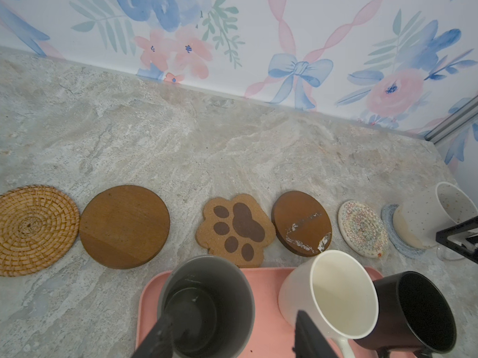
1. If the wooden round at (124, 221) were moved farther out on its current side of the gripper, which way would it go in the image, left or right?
Left
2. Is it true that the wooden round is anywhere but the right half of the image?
Yes
